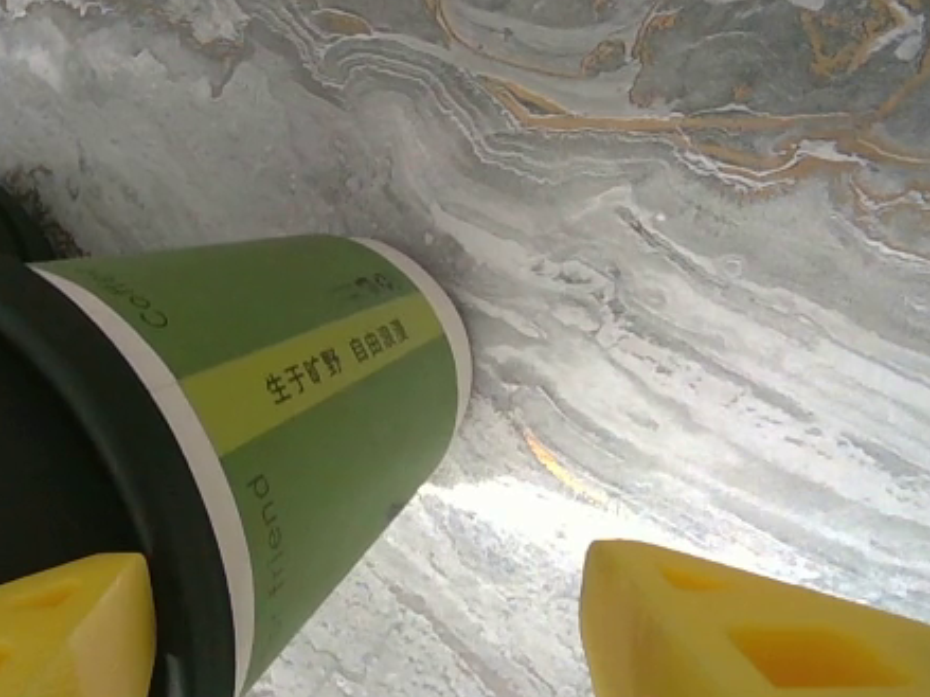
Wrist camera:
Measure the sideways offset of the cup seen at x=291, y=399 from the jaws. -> 0.4 in to the left
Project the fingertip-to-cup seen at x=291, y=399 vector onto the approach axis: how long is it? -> Approx. 1.2 in
